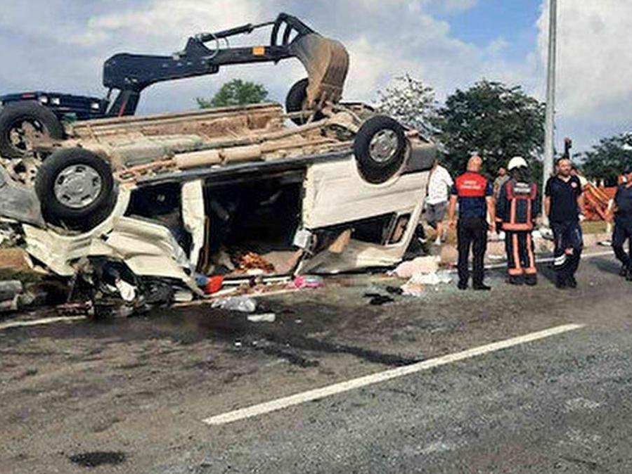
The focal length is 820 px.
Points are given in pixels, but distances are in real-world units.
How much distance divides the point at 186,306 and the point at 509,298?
10.7 ft

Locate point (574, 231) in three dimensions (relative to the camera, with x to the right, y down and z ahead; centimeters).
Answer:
(292, -7, 932)

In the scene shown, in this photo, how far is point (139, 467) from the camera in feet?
12.1

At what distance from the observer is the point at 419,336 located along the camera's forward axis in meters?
6.50

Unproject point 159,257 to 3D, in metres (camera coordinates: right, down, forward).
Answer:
(-1.49, 0.20, 7.77)

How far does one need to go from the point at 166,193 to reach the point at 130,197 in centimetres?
87

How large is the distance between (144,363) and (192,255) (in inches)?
104

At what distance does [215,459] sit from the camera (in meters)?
3.76

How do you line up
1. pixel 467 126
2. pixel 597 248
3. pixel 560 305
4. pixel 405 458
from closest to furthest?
pixel 405 458 < pixel 560 305 < pixel 597 248 < pixel 467 126

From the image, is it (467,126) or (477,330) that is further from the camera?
(467,126)

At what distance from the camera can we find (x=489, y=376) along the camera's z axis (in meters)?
5.26

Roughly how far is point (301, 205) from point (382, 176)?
103cm

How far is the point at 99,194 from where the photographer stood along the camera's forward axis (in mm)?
7580

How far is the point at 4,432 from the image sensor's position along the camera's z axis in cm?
412

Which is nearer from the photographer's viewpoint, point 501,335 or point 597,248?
point 501,335

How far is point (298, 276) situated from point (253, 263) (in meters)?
0.62

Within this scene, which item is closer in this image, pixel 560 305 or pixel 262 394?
pixel 262 394

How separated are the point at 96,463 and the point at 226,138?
18.6 ft

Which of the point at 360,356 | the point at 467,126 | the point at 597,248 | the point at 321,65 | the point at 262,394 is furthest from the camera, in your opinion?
the point at 467,126

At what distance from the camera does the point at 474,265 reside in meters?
9.04

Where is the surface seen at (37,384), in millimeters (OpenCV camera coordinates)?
(-1711, 905, 5032)

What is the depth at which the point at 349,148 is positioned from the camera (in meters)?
8.97

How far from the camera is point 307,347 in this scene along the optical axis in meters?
6.11
